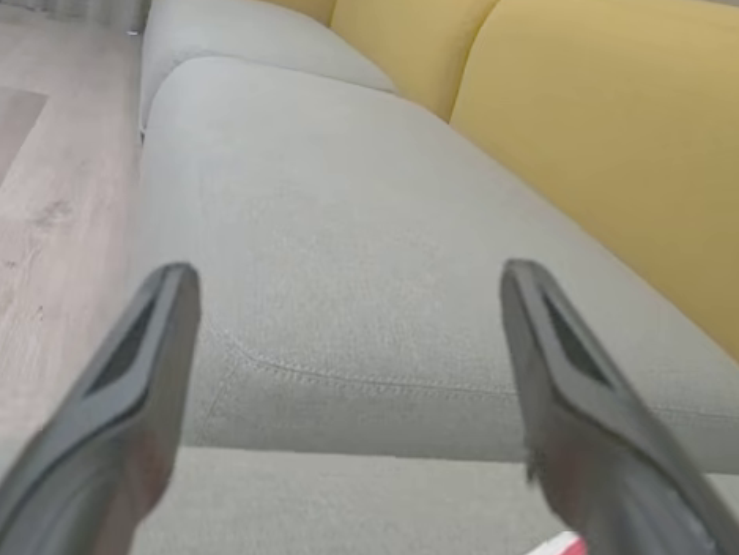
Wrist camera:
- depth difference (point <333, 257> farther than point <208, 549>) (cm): 35.4
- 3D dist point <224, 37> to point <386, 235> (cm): 112.8
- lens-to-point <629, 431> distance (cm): 7.5
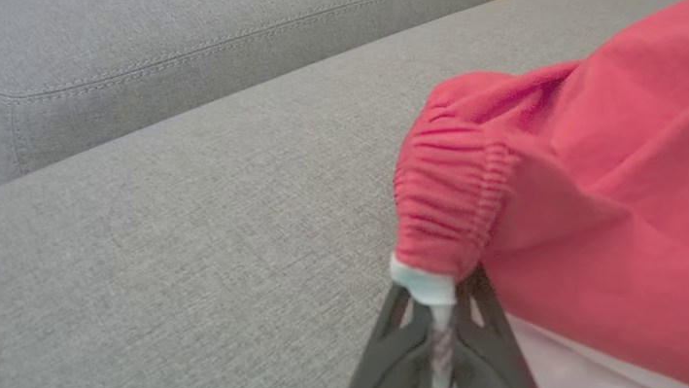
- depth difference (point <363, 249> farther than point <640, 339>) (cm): 9.4
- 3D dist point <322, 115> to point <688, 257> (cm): 20.4
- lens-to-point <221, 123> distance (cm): 27.7
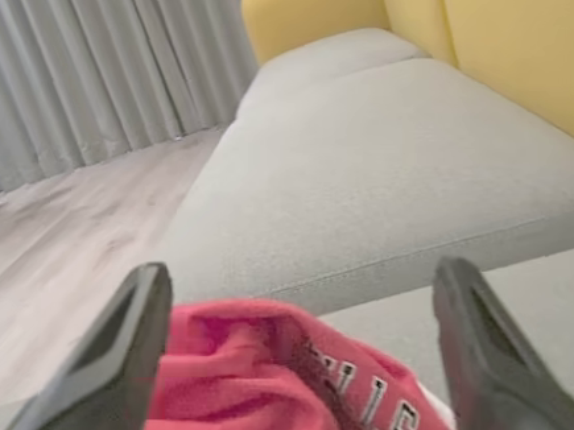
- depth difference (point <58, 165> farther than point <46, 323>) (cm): 220.1
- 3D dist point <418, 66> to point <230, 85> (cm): 237.1
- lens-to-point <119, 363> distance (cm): 8.7
